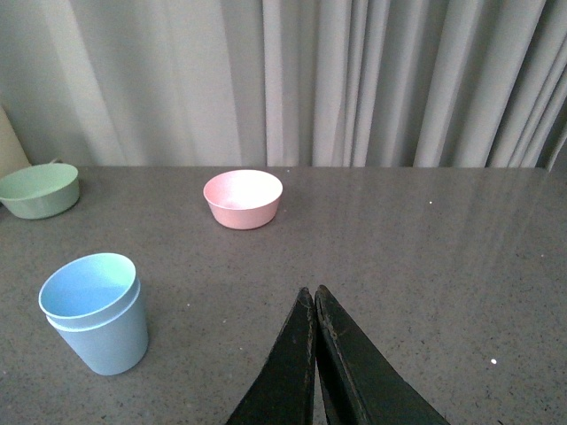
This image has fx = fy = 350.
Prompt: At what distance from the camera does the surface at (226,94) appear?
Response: 63.9 centimetres.

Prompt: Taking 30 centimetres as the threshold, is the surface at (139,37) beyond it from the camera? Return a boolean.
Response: True

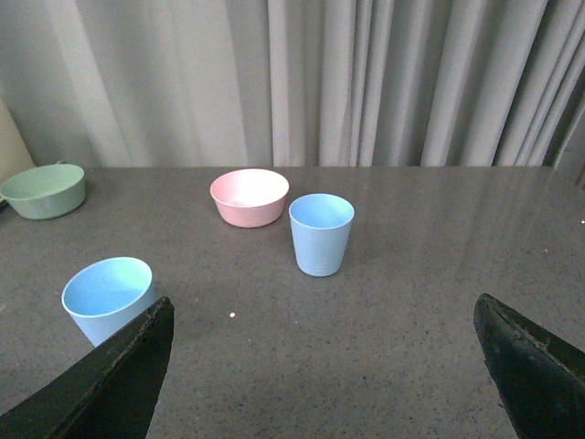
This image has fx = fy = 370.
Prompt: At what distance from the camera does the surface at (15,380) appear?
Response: 33.6 centimetres.

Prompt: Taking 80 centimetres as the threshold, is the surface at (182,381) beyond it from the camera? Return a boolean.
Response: False

